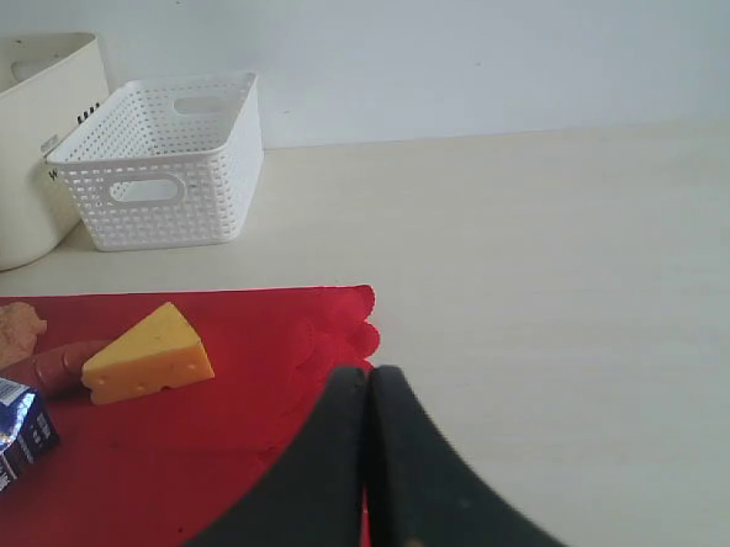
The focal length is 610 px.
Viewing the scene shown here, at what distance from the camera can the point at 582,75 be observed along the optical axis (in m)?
0.626

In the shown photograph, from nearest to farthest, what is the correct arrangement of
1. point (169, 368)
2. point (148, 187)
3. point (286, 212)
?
1. point (169, 368)
2. point (148, 187)
3. point (286, 212)

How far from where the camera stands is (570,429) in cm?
33.8

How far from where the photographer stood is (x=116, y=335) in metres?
0.415

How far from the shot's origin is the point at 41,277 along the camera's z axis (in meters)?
0.500

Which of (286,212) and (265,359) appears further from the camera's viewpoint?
(286,212)

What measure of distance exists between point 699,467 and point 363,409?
282mm

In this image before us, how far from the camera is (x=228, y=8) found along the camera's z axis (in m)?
0.600

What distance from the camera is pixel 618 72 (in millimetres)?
622

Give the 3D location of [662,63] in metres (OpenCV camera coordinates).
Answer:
(0.303, -0.214, 0.615)

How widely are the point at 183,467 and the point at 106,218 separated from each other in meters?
0.262

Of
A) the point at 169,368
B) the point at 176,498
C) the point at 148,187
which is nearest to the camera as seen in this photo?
the point at 176,498

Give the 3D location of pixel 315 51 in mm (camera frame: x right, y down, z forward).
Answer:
(-52, -231, 621)

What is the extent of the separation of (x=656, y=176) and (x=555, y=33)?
174mm

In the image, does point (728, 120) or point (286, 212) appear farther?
point (728, 120)

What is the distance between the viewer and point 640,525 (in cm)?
29.1

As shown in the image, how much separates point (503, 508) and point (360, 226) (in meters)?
0.465

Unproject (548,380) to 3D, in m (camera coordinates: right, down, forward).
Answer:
(0.109, 0.063, 0.368)

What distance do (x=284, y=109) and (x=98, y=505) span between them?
460 millimetres

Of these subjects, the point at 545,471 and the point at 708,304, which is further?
the point at 708,304

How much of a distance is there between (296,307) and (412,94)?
0.329 m

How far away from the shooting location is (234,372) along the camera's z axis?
0.385 meters

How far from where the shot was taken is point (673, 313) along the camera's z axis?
0.407m
